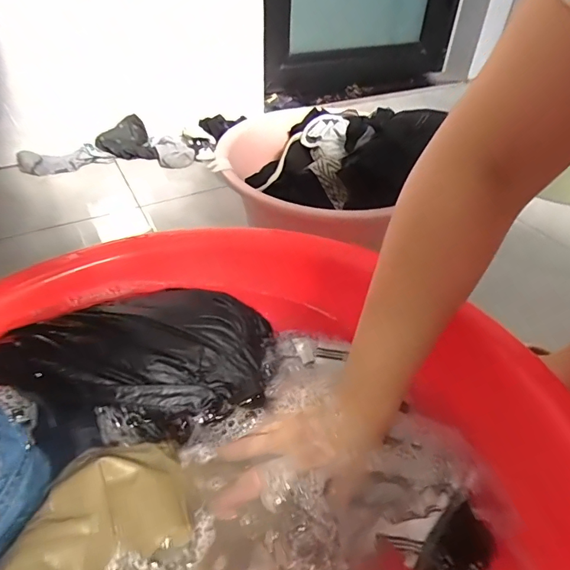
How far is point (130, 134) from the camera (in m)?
0.865
